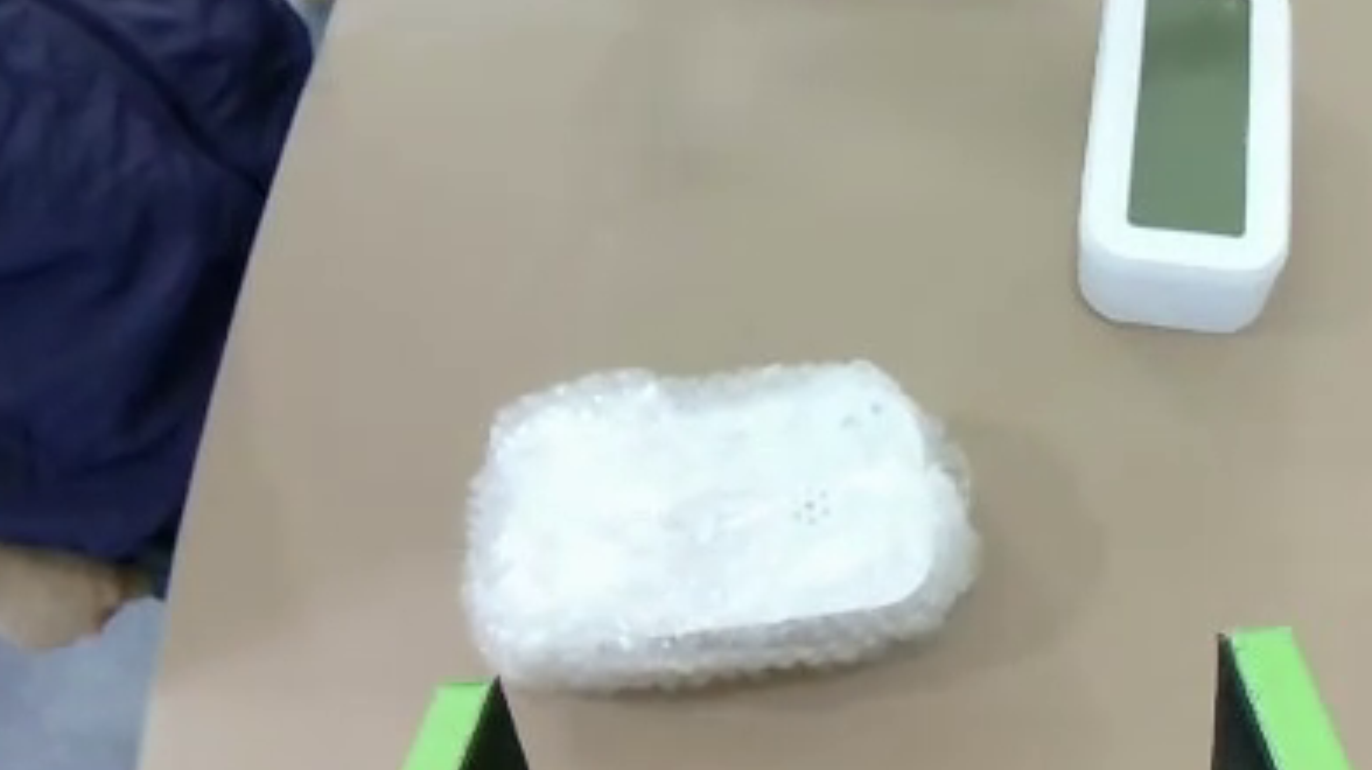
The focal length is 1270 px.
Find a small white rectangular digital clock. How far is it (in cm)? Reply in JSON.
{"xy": [1188, 145], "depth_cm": 42.8}
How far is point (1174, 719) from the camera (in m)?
0.388
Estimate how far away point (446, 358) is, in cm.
48.2
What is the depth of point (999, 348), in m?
0.454
